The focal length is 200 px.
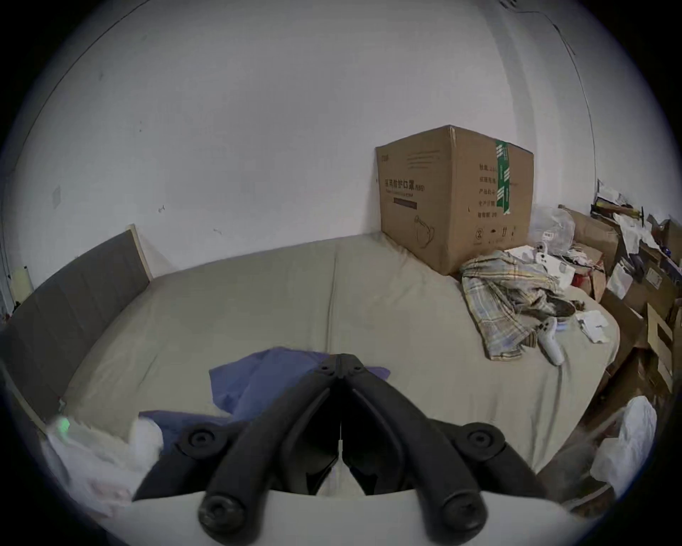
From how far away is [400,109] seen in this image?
0.876 metres

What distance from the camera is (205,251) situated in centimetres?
98.1

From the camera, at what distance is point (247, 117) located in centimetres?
74.5

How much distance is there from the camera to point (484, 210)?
559 millimetres

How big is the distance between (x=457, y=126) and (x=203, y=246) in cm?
176.5

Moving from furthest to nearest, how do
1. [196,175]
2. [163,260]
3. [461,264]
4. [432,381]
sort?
[163,260], [196,175], [461,264], [432,381]

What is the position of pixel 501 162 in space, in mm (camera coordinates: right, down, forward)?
(570, -393, 491)

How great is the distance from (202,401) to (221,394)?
0.049 metres

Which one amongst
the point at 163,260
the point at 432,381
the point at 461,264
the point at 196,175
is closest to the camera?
the point at 432,381

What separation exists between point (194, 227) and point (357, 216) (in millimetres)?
927

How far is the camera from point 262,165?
88.0cm

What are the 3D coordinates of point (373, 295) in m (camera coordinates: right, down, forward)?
(0.092, 0.063, 0.568)

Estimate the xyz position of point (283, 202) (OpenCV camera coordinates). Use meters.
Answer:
(-0.299, -0.370, 0.986)

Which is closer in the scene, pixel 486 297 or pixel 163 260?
pixel 486 297

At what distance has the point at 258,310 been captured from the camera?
0.552 metres

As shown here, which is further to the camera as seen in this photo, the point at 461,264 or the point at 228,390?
the point at 461,264

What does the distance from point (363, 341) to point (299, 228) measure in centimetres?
80.5

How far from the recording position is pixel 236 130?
0.762m

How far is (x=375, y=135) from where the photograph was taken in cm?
93.1

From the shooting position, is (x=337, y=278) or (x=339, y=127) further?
(x=339, y=127)

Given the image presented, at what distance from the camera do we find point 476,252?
622 millimetres

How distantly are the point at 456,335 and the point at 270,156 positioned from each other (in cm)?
106.6

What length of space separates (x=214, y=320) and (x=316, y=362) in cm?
36.7
